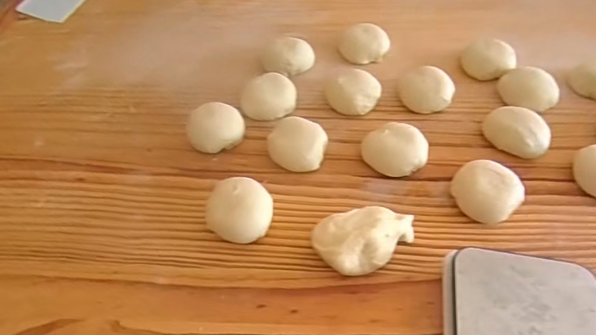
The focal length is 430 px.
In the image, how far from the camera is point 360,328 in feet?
1.237

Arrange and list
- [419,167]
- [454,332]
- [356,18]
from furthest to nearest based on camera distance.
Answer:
[356,18], [419,167], [454,332]

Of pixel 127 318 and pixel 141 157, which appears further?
pixel 141 157

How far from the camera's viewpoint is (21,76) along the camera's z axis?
1.935ft

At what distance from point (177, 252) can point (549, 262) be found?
34.1 centimetres

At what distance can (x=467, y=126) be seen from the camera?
506 millimetres

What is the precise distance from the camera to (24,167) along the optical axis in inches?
19.26

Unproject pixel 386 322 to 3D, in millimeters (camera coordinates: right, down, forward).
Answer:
(79, 137, 380)

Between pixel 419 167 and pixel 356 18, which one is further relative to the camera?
pixel 356 18

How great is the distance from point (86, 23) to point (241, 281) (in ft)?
1.620

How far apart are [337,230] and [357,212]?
30 millimetres

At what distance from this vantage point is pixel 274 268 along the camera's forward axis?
412mm

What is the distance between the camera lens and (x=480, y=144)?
489 mm

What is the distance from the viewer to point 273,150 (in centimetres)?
48.1

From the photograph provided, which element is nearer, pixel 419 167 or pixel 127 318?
pixel 127 318

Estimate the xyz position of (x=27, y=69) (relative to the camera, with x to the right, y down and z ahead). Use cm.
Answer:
(-37.6, -13.6, 59.7)

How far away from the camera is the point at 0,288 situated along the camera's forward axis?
402 millimetres

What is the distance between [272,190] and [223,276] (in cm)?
10.5

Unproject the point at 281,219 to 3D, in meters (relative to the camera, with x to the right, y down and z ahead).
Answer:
(-0.017, 0.054, 0.443)

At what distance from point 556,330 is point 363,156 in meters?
0.241

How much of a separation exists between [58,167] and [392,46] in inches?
17.99

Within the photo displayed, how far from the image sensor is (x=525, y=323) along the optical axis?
344mm

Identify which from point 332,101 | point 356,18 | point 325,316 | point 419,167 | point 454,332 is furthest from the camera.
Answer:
point 356,18
